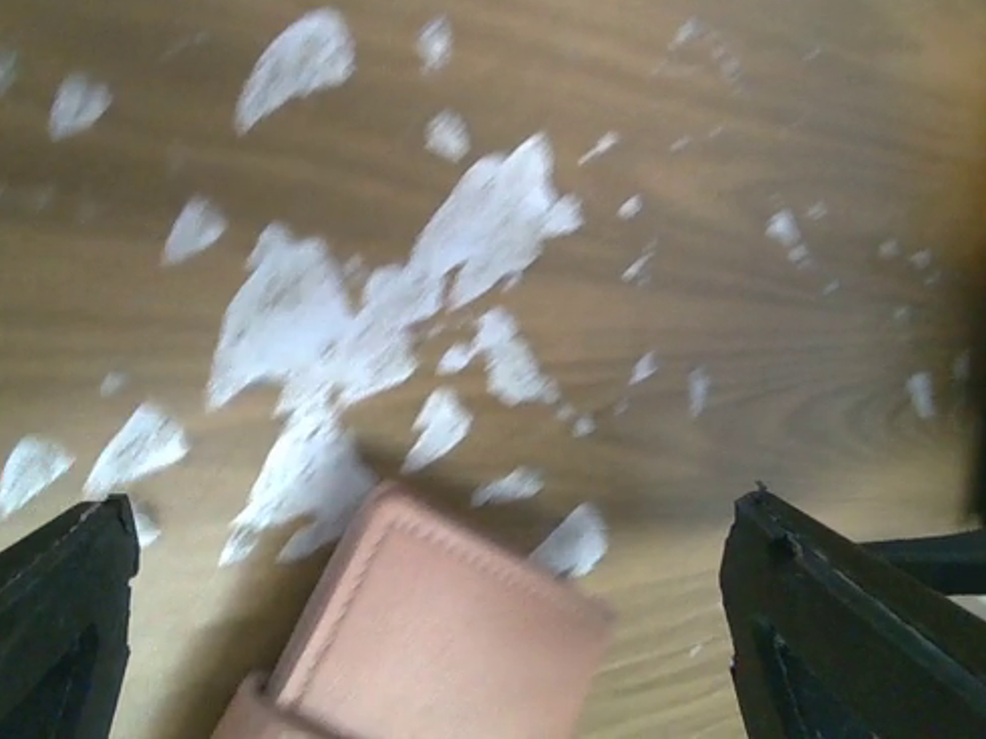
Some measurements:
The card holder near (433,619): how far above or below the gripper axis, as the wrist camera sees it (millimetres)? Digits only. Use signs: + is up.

-54

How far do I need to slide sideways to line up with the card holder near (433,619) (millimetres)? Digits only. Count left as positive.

-2

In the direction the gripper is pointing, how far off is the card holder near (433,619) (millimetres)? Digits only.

35

